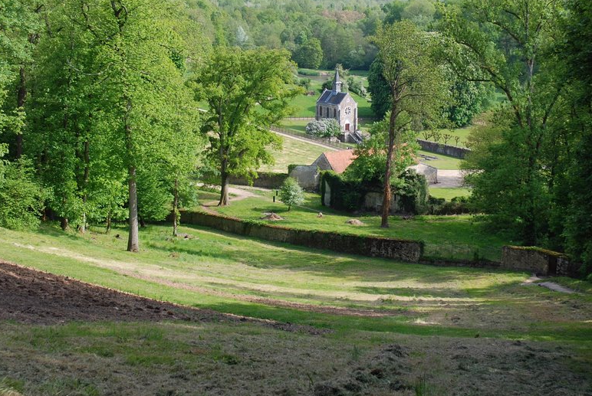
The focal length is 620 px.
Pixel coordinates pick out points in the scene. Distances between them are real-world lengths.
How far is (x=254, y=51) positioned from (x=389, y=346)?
41926 mm

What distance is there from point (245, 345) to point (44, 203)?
23.8 m

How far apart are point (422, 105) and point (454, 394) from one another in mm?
33828

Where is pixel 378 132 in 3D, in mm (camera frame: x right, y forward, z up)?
(6033, 45346, 4768)

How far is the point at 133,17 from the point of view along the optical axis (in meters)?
28.8

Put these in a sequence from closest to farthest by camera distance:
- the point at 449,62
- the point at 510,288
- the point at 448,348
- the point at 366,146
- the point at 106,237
the point at 448,348 → the point at 510,288 → the point at 106,237 → the point at 449,62 → the point at 366,146

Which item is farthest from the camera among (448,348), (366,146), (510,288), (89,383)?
(366,146)

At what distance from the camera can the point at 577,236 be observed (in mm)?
13155

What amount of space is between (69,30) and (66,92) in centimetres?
296

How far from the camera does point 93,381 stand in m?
8.63

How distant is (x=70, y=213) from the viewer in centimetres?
3089

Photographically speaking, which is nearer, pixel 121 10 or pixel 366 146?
pixel 121 10

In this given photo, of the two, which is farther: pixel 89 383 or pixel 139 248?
pixel 139 248

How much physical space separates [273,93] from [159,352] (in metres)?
41.8

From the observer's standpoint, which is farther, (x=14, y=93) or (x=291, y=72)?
(x=291, y=72)

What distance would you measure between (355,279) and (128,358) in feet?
66.9

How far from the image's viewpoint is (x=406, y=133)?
4476cm

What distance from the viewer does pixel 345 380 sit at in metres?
9.79

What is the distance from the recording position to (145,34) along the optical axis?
2871 centimetres

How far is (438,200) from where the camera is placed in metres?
53.5

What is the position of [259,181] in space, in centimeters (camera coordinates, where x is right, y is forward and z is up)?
(-391, 6770, 184)

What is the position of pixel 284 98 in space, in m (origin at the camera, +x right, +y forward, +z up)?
(-1.00, 53.06, 8.49)

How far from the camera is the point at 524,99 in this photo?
35.8 m
